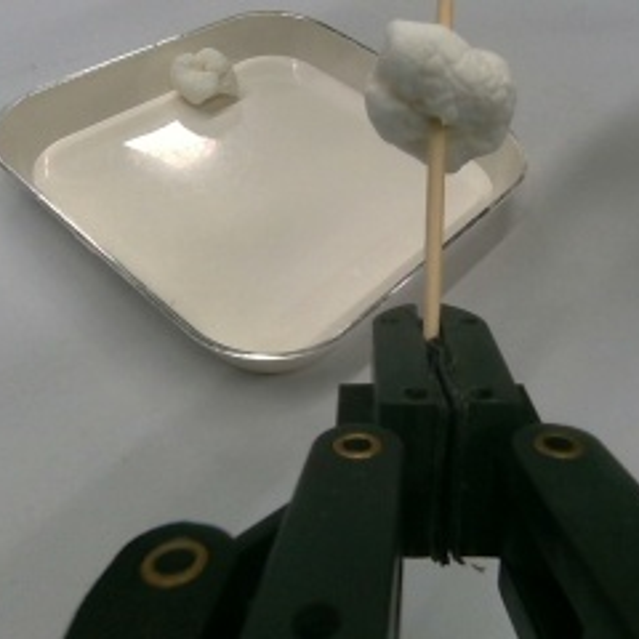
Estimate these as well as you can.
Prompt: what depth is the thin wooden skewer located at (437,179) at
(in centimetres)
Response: Around 11.4 centimetres

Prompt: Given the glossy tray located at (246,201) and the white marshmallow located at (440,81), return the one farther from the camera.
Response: The glossy tray

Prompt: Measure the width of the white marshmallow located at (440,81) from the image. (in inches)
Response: Around 1.1 inches

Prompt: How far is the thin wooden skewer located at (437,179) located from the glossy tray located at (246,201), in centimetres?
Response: Around 11.2 centimetres

